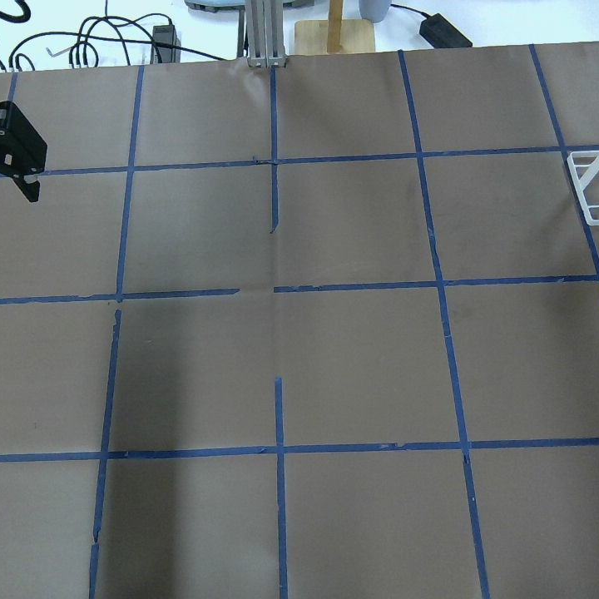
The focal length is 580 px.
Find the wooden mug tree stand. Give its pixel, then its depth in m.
(334, 34), 1.141 m
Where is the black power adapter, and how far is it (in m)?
(437, 30), 1.164 m
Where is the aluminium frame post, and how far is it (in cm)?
(264, 18), 97.2 cm
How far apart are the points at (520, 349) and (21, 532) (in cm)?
72.4
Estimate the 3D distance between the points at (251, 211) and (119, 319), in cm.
27.2
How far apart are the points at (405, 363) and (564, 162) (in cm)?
44.1
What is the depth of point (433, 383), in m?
0.811
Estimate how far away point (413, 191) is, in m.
0.942
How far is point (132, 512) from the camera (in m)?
0.766
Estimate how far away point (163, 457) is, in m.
0.789
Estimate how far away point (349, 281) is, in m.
0.882
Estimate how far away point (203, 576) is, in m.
0.725
